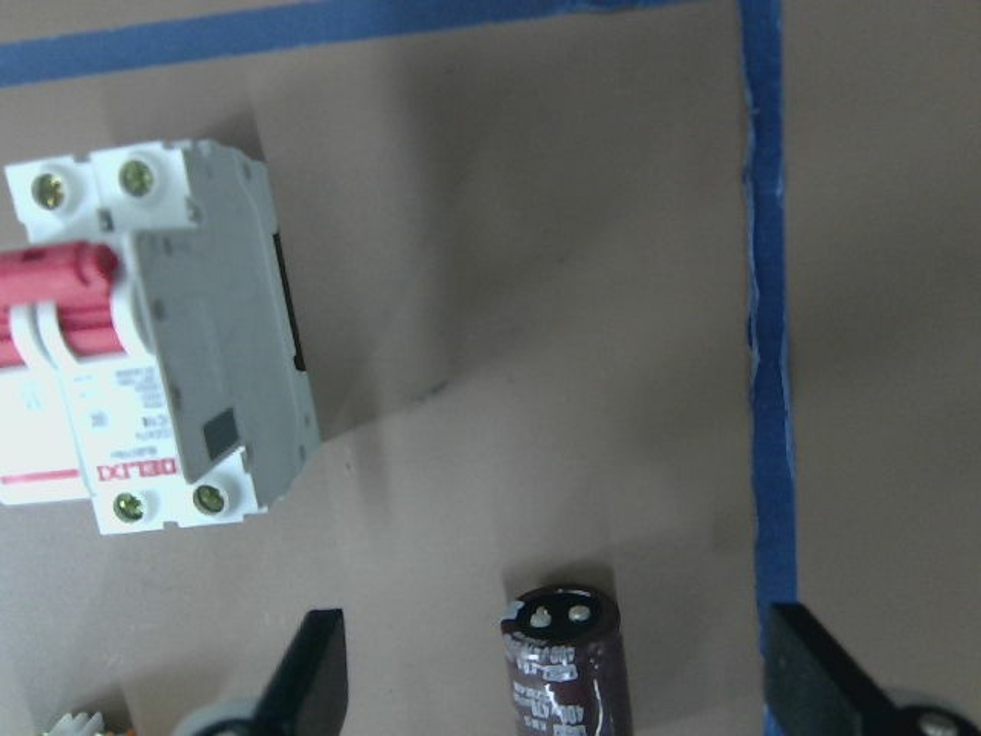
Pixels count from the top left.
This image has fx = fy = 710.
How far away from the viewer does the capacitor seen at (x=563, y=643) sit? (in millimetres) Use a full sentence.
The camera is separated from the capacitor seen at (x=563, y=643) by 169 mm.
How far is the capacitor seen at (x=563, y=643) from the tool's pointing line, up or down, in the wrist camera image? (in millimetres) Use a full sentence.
The vertical component of the capacitor seen at (x=563, y=643)'s offset from the gripper axis, in the wrist image, is 8 mm down.
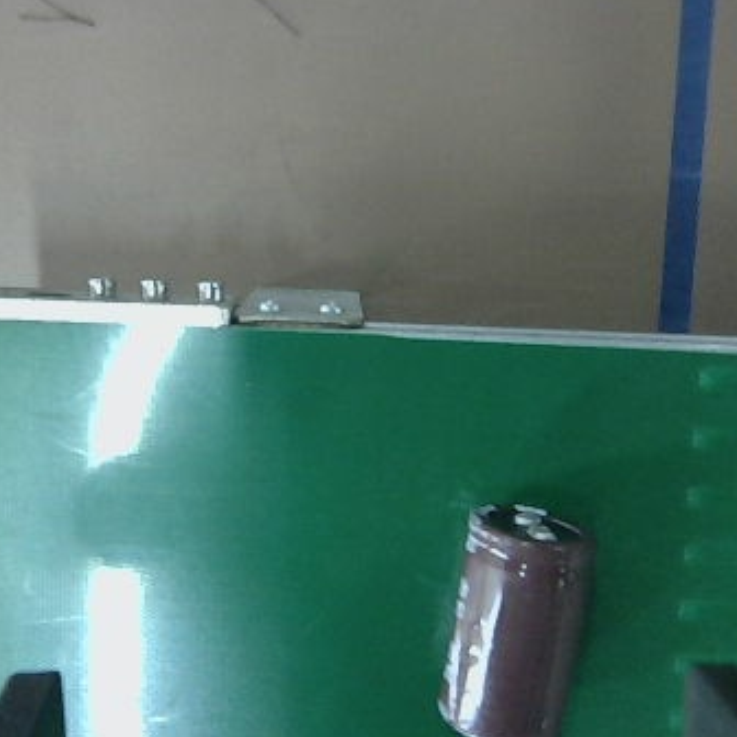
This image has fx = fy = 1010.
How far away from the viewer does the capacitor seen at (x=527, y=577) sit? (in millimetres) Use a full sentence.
The camera is separated from the capacitor seen at (x=527, y=577) by 250 mm.
